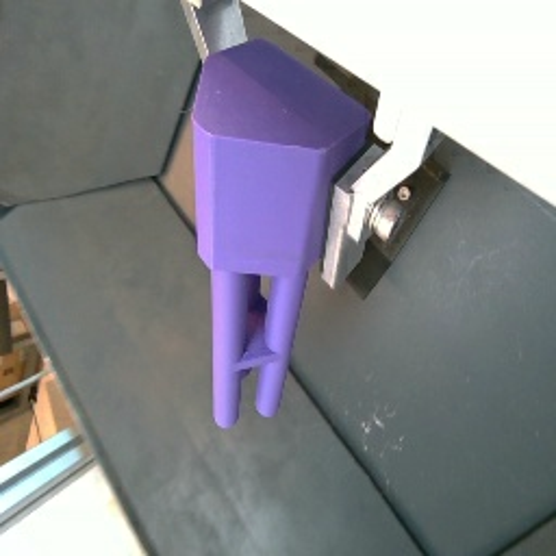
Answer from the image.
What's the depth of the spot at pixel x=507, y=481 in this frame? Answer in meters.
0.303 meters
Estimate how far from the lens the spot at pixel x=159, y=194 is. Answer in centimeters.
47.3 centimeters
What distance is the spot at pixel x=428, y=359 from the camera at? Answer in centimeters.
32.4 centimeters
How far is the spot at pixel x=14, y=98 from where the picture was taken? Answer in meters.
0.410 meters
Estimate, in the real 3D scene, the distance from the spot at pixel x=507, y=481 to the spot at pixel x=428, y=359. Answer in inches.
4.0 inches
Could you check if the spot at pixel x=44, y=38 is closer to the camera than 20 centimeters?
no
